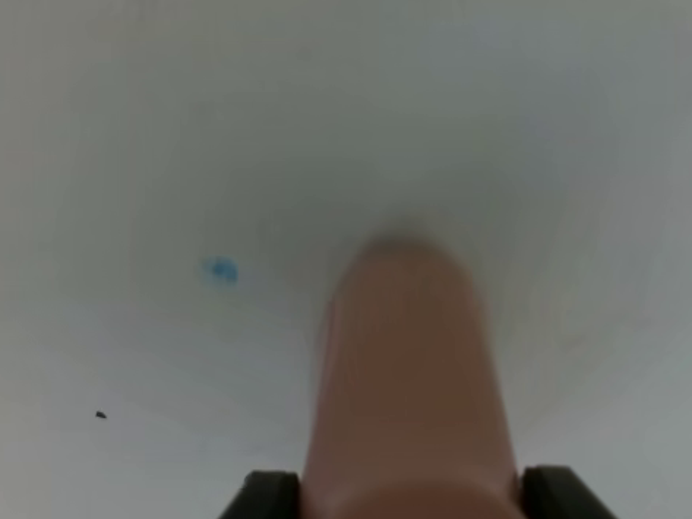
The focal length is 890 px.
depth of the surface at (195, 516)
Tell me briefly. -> Maybe 17.0 centimetres.
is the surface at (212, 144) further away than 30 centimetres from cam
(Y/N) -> N.
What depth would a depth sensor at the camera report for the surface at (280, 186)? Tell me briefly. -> Its depth is about 14.9 centimetres.
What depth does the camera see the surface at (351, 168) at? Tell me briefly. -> 14.8 centimetres from the camera.
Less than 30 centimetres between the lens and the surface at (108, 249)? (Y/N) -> Y.
